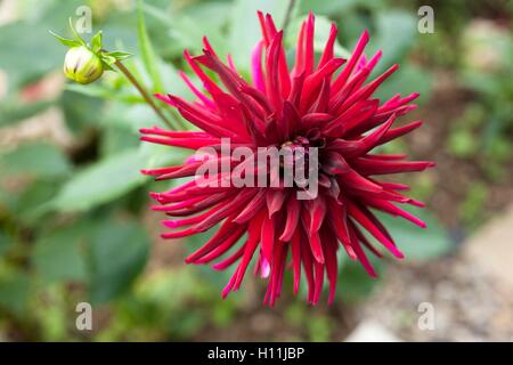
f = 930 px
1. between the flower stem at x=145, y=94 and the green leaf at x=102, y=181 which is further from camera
The green leaf
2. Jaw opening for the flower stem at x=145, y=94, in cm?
0.3cm
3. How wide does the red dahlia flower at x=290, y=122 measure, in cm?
11.8cm
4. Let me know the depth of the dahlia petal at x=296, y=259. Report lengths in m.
0.379m
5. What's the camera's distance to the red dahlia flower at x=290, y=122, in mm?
374mm
